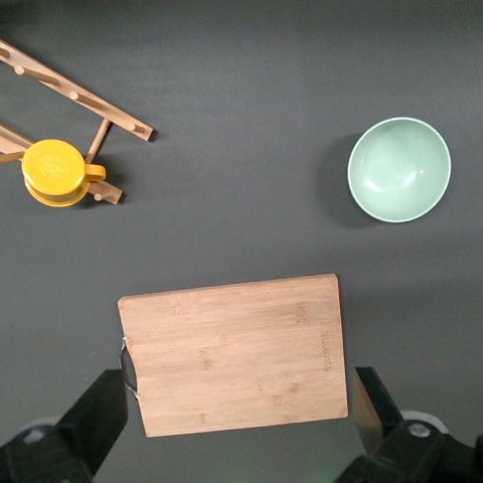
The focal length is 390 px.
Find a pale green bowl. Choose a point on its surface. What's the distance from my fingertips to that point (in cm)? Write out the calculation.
Where the fingertips would meet: pixel (241, 393), depth ~ 16.4 cm
Pale green bowl: pixel (398, 169), depth ~ 54.6 cm
Forward = object depth - fingertip depth = 54.6 - 16.4 = 38.2 cm
Right of the fingertips ~ 19.7 cm
Down from the fingertips ~ -16.9 cm
Distance = sqrt(forward**2 + right**2 + down**2) = sqrt(38.2**2 + 19.7**2 + (-16.9)**2) = 46.2 cm
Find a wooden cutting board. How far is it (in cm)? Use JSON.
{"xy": [234, 352], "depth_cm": 59.9}
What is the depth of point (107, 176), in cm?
55.7
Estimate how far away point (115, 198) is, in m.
0.547
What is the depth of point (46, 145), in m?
0.449
